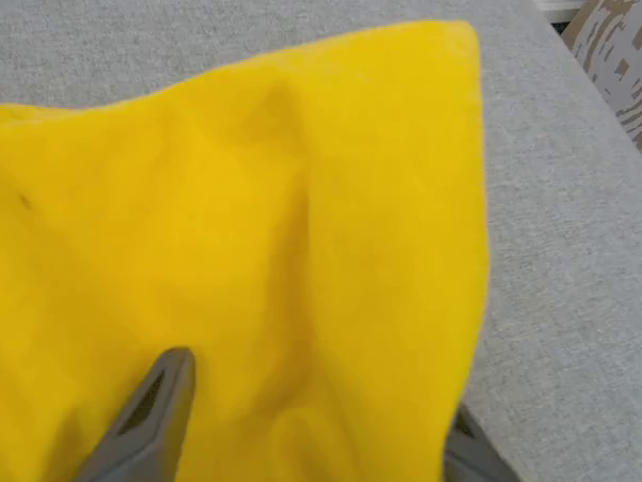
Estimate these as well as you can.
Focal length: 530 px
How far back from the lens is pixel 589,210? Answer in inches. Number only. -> 7.6
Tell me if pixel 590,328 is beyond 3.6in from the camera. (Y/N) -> Y.
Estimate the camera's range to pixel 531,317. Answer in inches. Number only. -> 6.5
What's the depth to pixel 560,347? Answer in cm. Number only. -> 16.4
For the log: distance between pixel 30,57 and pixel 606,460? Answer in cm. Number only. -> 21.4
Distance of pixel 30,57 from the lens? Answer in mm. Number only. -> 167
